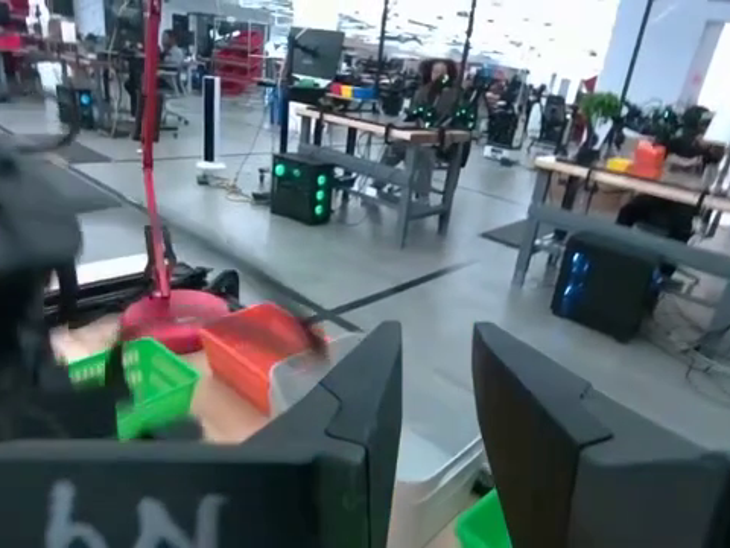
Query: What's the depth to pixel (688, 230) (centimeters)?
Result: Somewhere near 293.9 centimeters.
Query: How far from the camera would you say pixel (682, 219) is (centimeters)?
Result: Its depth is about 294.8 centimeters.
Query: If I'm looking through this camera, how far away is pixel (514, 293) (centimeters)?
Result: 323.4 centimeters.
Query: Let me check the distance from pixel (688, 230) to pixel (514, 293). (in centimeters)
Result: Just about 111.4 centimeters.
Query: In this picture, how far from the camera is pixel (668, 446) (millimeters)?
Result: It's roughly 58 millimeters from the lens.
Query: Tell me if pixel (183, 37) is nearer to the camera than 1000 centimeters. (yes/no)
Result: yes
